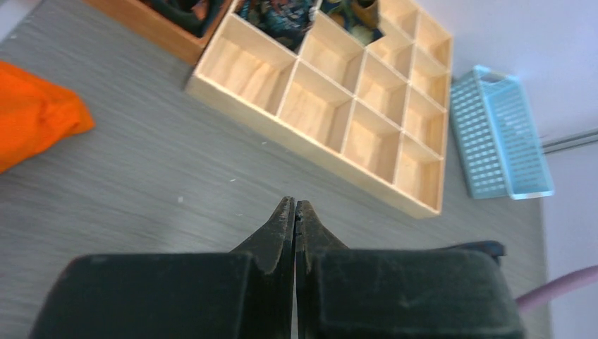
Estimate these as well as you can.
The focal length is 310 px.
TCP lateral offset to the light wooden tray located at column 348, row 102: 8.1 centimeters right
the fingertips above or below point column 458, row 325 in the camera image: above
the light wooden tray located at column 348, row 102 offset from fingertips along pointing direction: 31.5 centimeters
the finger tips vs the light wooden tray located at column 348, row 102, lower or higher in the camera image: lower
